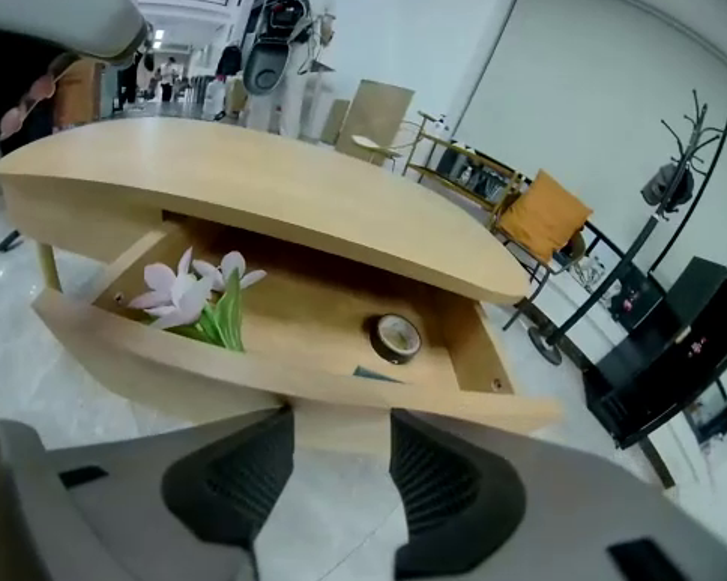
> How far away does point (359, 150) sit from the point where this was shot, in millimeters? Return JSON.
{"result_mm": 1927}
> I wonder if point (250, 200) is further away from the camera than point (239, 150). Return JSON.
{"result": false}
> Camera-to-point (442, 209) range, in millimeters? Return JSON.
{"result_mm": 425}
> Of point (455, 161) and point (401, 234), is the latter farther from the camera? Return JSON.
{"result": false}
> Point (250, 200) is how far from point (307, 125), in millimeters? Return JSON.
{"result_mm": 2506}
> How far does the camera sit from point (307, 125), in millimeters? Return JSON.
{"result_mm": 2005}
